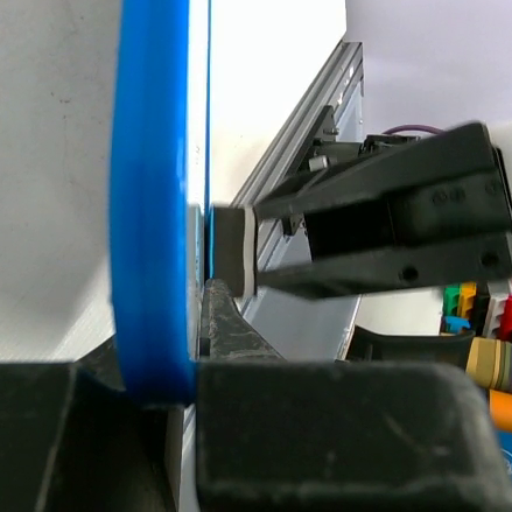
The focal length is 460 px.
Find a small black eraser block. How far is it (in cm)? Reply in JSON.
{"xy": [232, 225], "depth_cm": 18.5}
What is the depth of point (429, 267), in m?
0.204
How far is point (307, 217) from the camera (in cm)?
25.8
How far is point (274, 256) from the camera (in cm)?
51.1
